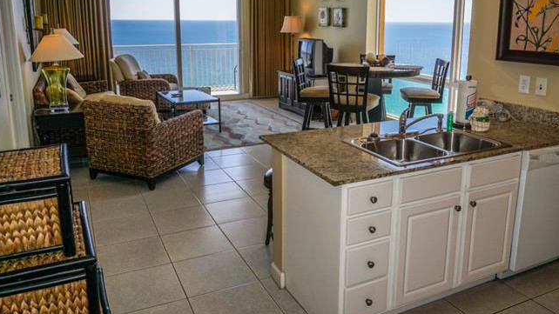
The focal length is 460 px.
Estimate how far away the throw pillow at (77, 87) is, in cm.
592.6
